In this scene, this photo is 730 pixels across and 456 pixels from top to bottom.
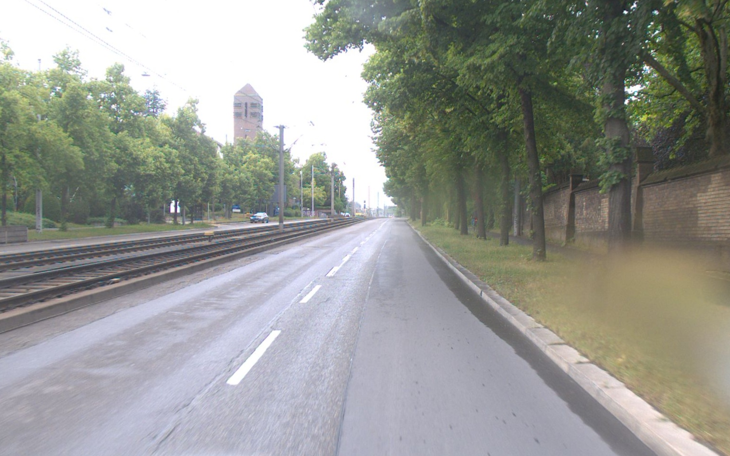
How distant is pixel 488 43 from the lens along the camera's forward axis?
19082mm

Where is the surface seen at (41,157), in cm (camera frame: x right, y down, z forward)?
(-1828, -381, 4420)

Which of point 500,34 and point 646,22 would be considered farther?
point 500,34

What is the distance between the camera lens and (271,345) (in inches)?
345

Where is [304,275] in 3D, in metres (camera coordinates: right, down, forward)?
(-1.42, 1.08, 18.27)

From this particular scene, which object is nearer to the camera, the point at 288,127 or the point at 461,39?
the point at 461,39

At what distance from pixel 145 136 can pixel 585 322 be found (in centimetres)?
5320

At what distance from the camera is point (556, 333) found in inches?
361

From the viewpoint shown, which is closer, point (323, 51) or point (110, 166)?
point (323, 51)

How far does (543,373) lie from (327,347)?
2616mm

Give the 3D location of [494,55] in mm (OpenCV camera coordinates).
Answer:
(3121, -3961, 18387)

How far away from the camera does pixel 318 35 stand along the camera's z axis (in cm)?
2020

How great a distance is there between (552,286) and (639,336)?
18.1 ft

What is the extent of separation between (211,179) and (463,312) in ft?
212

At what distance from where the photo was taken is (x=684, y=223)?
19634 millimetres

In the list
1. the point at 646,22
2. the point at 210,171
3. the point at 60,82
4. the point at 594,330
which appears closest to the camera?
the point at 594,330

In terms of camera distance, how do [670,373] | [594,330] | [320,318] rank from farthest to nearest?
[320,318]
[594,330]
[670,373]

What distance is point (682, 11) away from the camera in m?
9.56

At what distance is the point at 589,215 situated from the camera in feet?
95.7

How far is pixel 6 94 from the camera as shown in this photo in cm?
3420

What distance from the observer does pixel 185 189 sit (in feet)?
237

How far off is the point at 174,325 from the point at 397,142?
1383 inches

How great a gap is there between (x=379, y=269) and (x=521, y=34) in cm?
679
